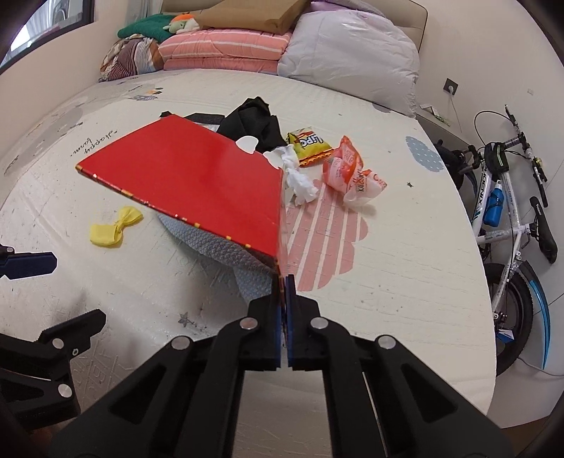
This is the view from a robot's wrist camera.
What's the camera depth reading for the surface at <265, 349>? 0.068m
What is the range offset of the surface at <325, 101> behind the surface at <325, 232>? 0.283m
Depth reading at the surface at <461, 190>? 0.877m
